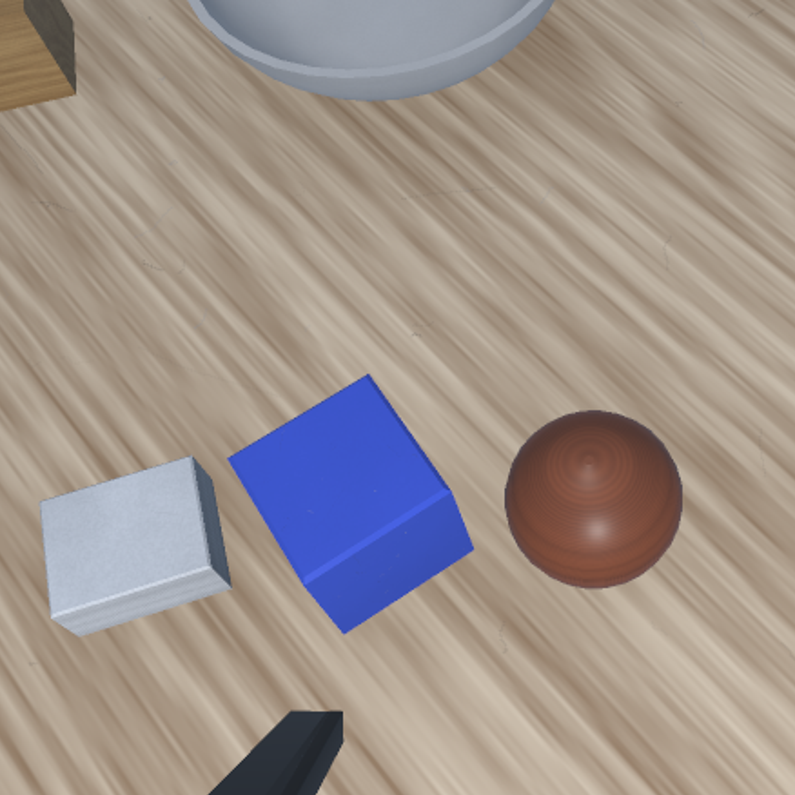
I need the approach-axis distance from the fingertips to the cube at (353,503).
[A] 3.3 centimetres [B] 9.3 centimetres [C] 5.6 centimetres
B
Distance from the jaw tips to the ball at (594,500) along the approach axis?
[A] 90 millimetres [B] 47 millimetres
A
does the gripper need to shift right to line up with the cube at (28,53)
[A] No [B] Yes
A
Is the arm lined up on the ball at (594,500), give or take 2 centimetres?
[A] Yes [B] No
A
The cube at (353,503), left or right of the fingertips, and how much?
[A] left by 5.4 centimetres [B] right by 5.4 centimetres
A
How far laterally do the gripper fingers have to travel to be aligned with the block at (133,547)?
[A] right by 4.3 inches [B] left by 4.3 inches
B
